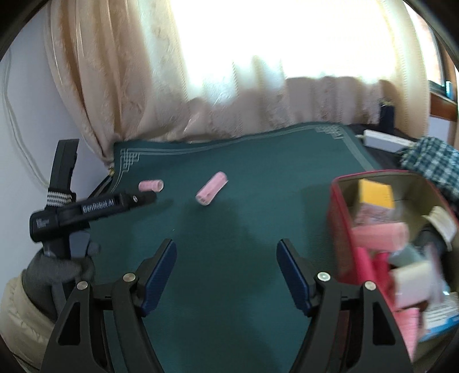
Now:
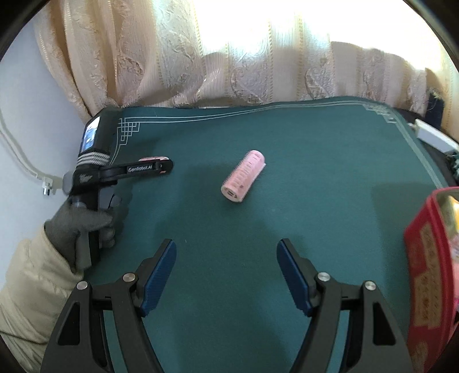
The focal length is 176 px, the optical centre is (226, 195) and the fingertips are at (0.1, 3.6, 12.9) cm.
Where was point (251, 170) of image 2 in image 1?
[215, 184]
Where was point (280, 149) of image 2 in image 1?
[242, 170]
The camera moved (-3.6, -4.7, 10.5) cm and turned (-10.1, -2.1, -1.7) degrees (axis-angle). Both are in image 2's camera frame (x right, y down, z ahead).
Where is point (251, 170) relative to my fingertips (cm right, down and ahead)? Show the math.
Same point in image 1: (215, 184)
Lens distortion: small
Without the rotation = (215, 184) rotated by (10.1, 2.1, 1.7) degrees = (222, 152)
Shift in x = 222 - 251 = -29 px
Pixels from centre = 222 - 226 = -4 px
Depth = (focal length × move right - pixels from centre × move ahead) / shift = (176 × (-3.6) - (-4) × 10.5) / (-29) = (-633.6 - (-42)) / (-29) = -591.6 / (-29) = 20.4 cm
Right of the camera = (x - centre x) × depth / focal length = (251 - 226) × 20.4 / 176 = 2.9 cm
Down from the camera = (y - centre y) × depth / focal length = (170 - 195) × 20.4 / 176 = -2.9 cm
Offset = (right, down, depth) - fingertips = (2.9, -2.9, 20.4) - (0.1, 3.6, 12.9) = (2.8, -6.5, 7.5) cm
Between the fingers? no
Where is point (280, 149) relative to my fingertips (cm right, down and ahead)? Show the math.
Same point in image 1: (242, 170)
Lens distortion: too large to triangulate
Estimated depth ≈ 25.0 cm
Right of the camera ≈ 8.2 cm
Down from the camera ≈ -7.0 cm
Offset = (right, down, depth) - fingertips = (8.2, -7.0, 25.0) - (0.1, 3.6, 12.9) = (8.1, -10.6, 12.1) cm
Between the fingers? no
